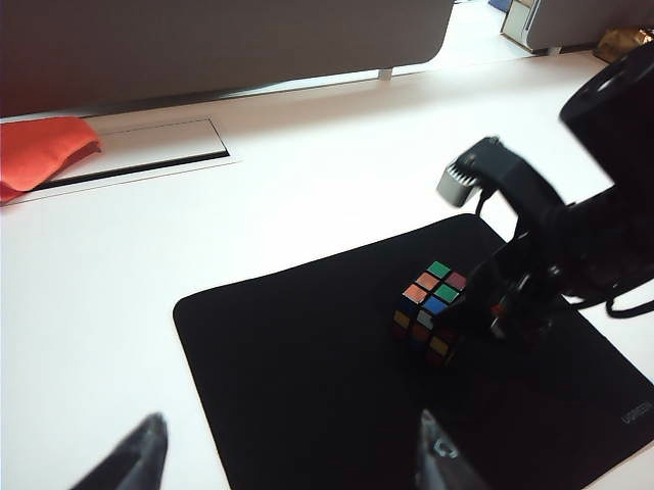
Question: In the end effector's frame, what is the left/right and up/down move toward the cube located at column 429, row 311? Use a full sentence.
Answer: It's 8.3 cm to the right and 15.0 cm down in the gripper's frame.

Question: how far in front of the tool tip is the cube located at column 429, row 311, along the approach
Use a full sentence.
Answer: Ignoring sideways offset, the cube located at column 429, row 311 is ahead of the fingertips along the approach axis by 24.0 cm.

